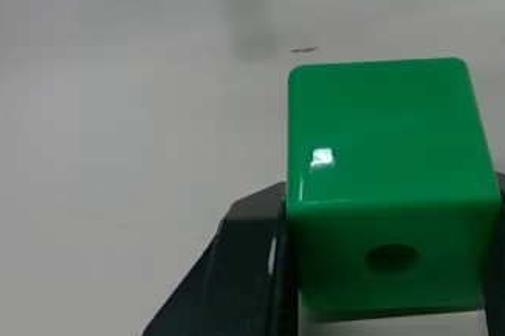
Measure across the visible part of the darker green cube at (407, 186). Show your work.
Actual span ~ 2.8 cm
Opposite edges: (287, 195), (498, 181)
Span in the image = sqrt((498 - 287)**2 + (195 - 181)**2) = 211 px
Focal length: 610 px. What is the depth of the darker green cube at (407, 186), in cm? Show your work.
Distance = focal length * actual span / span in the image = 610 * 2.8 / 211 = 8.1 cm
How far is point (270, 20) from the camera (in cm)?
15.0
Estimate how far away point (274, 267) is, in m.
0.072
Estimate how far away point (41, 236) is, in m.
0.116
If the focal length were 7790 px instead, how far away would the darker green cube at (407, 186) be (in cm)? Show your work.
Distance = focal length * actual span / span in the image = 7790 * 2.8 / 211 = 103.4 cm
